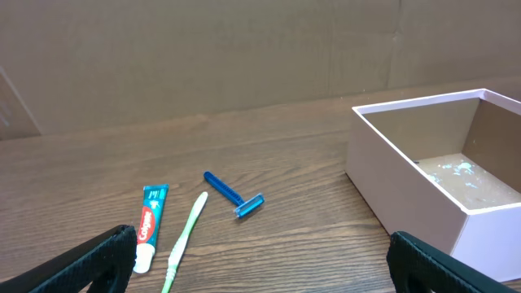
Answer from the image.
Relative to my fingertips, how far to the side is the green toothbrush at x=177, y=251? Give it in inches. Approximately 3.6 inches left.
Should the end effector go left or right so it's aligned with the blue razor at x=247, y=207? left
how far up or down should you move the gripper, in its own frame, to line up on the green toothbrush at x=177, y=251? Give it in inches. The gripper's vertical error to the green toothbrush at x=177, y=251, expressed in its own frame, is 6.2 inches down.
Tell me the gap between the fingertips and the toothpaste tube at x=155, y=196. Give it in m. The fingertips are 0.301 meters from the toothpaste tube at x=155, y=196.
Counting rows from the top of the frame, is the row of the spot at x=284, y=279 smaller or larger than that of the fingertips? The row number is larger for the spot at x=284, y=279.
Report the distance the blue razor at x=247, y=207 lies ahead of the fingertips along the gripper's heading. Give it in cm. Estimated 18.9 centimeters.
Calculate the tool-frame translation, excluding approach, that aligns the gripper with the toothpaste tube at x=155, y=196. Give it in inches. Aligning the claw with the toothpaste tube at x=155, y=196 in the gripper's own frame takes 5.7 inches left and 5.7 inches down.
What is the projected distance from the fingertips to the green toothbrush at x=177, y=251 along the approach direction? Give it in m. 0.138 meters more.
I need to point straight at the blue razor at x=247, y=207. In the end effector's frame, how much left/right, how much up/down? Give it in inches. The sideways and vertical offset from the gripper's axis to the blue razor at x=247, y=207 is 0.7 inches left and 5.4 inches down.
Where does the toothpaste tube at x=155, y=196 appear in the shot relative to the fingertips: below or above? In the shot, the toothpaste tube at x=155, y=196 is above the fingertips.
